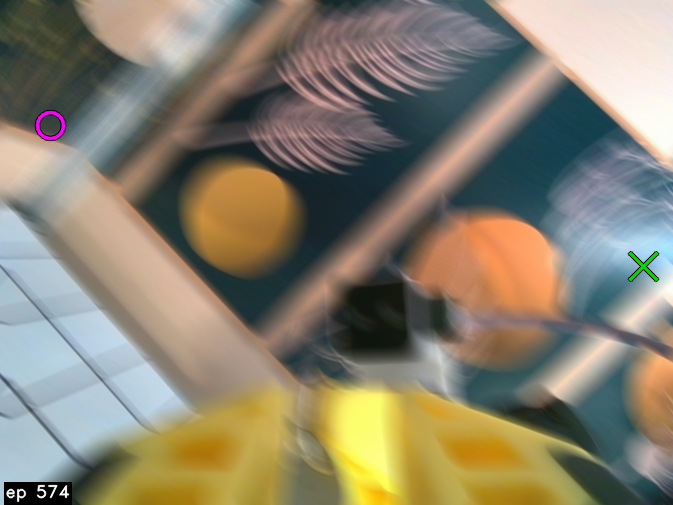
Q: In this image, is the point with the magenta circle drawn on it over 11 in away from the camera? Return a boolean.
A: True
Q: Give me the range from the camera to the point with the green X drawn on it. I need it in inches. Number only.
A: 23.6
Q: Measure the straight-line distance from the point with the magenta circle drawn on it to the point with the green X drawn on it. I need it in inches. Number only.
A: 35.1
